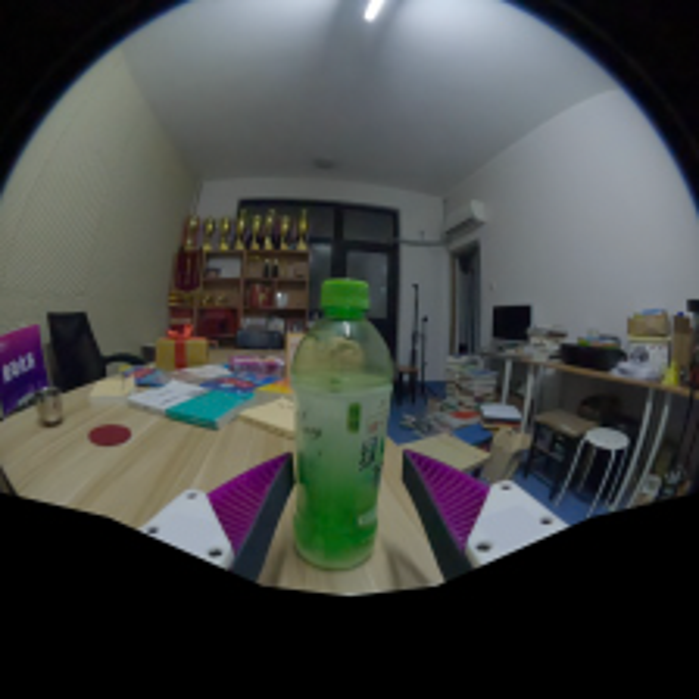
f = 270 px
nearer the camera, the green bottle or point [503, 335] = green bottle
